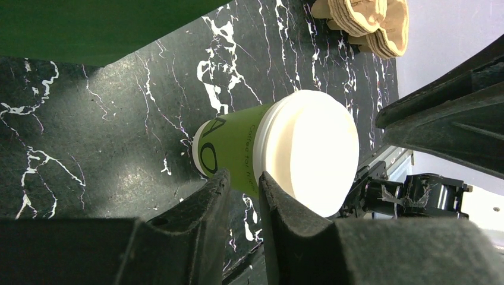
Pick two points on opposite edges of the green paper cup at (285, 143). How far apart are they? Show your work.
Physical size ~ 12.8 cm
Edges: (206, 122), (356, 163)
Apparent size = sqrt((356 - 206)**2 + (163 - 122)**2) = 156 px
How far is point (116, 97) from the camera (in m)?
0.20
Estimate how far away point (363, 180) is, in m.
0.47
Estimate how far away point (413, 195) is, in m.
0.40
